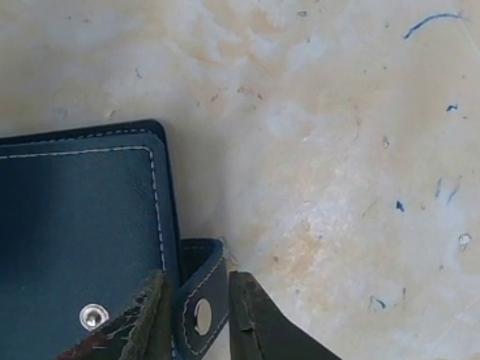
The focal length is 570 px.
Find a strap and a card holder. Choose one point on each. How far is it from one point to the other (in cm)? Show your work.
Strap: at (198, 320), depth ≈ 16.1 cm
Card holder: at (52, 215), depth ≈ 16.2 cm
Gap across the image ≈ 5.1 cm
Depth gap = 16.2 - 16.1 = 0.1 cm
Distance = sqrt(gap across the image^2 + depth gap^2) = sqrt(5.1^2 + 0.1^2) = 5.1 cm
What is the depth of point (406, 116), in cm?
18.1
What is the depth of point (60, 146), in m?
0.157
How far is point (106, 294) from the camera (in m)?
0.166
